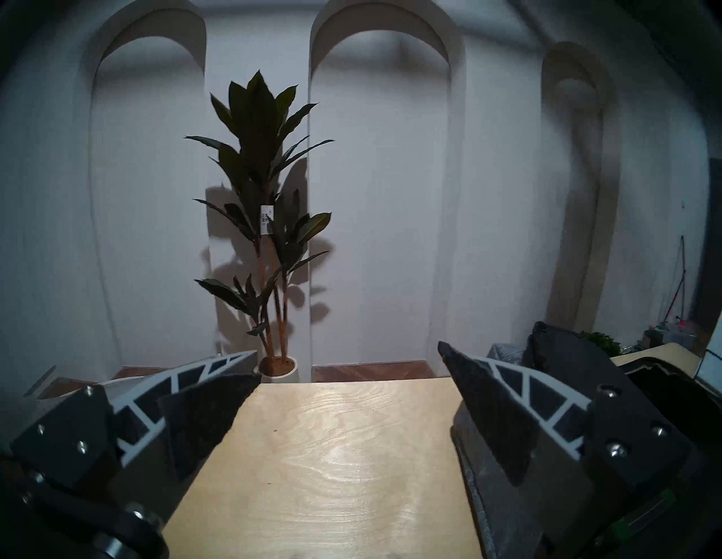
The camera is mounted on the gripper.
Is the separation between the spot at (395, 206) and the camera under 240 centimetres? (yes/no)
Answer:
Yes.
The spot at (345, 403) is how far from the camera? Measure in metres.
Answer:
The spot at (345, 403) sits about 0.443 metres away.
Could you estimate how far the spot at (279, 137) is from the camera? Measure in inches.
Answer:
42.4 inches or so.
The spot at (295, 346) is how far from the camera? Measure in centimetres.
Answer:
That's 154.1 centimetres.
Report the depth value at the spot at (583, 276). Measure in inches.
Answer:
I'd estimate 75.9 inches.
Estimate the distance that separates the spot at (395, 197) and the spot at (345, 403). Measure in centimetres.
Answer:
They're about 134.8 centimetres apart.
